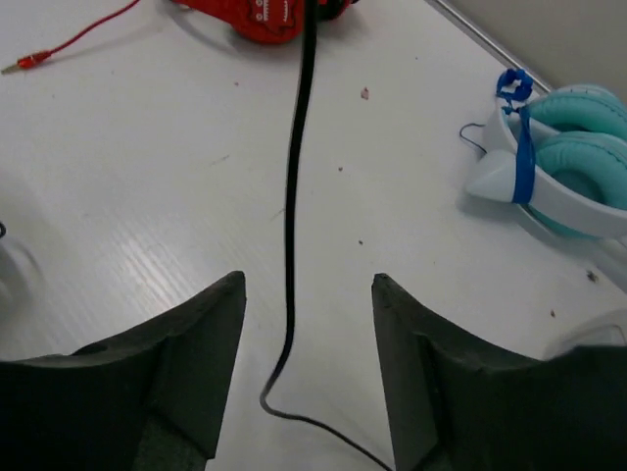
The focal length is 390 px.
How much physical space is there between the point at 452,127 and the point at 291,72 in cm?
16.1

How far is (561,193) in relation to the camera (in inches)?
11.11

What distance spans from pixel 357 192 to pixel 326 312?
0.102 m

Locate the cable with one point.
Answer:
(293,196)

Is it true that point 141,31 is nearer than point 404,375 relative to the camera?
No

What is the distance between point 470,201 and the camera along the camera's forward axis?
0.330m

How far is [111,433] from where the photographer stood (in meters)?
0.060

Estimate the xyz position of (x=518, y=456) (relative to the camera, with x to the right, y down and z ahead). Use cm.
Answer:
(2.4, 2.7, 4.6)

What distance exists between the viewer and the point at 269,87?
34.4 centimetres

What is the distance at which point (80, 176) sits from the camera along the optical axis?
275 mm

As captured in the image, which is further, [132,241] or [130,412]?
[132,241]

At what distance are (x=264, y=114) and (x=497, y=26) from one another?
1.050 ft

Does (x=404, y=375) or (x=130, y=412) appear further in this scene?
(x=404, y=375)

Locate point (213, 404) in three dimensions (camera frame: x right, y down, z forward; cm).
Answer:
(-3.1, 4.8, 10.8)

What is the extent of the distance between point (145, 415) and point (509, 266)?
0.302 m

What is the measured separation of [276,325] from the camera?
0.837ft

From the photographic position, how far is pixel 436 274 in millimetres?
293

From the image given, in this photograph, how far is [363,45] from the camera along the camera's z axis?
1.290 feet
